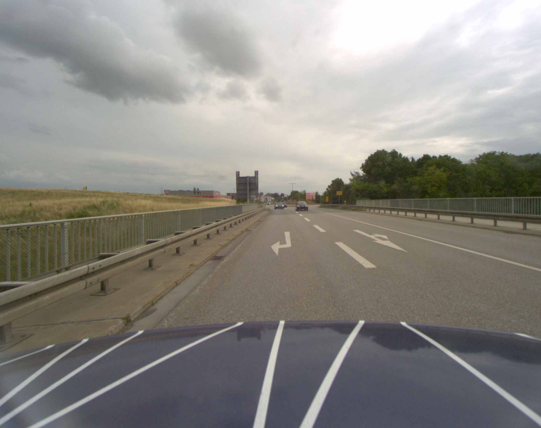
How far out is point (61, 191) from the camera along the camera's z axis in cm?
5742

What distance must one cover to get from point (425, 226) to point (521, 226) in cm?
387

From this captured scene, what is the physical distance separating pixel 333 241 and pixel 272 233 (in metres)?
3.91

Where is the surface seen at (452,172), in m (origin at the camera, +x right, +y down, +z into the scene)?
(27.75, -6.31, 33.97)

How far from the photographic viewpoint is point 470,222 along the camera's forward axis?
41.3ft

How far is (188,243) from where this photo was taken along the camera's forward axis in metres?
6.53

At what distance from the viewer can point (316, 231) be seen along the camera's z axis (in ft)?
37.4

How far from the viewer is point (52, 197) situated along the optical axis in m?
48.0

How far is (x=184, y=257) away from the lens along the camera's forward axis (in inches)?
271

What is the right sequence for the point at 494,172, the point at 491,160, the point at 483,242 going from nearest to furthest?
the point at 483,242, the point at 494,172, the point at 491,160

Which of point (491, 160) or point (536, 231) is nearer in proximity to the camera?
point (536, 231)

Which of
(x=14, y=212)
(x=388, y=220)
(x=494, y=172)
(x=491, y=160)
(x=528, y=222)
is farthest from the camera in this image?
(x=491, y=160)

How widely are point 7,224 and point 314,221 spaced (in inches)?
1586

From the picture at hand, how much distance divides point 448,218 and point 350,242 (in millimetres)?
11005

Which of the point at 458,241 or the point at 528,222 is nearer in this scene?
the point at 458,241

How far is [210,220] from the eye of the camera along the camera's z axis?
12.4m

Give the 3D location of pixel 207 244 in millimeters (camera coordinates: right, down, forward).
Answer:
(-2315, 1095, 8920)

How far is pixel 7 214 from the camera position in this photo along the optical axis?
35.8m

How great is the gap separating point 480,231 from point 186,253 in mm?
11676

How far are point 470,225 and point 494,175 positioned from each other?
34.3 m

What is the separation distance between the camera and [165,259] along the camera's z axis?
5.24 meters

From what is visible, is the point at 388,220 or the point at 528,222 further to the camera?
the point at 388,220

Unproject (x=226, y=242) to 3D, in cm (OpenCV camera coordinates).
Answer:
(-165, 110, 925)
